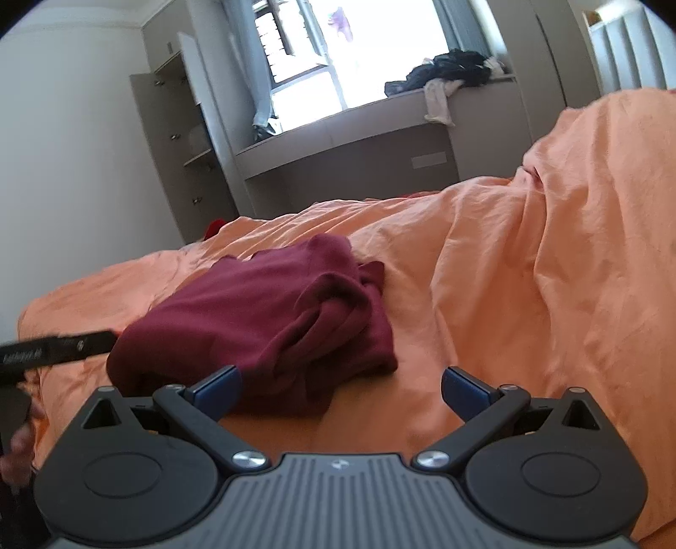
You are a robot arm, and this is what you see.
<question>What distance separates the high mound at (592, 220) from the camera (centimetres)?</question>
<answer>Approximately 23.9 cm</answer>
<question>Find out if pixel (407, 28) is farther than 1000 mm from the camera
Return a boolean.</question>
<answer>True</answer>
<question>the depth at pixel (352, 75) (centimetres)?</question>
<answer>Approximately 217.5 cm</answer>
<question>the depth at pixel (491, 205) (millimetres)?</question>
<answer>Approximately 342 mm</answer>
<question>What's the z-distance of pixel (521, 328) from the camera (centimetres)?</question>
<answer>Approximately 21.8 cm</answer>
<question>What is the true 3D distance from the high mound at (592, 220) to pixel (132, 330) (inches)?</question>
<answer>Approximately 17.3 in</answer>
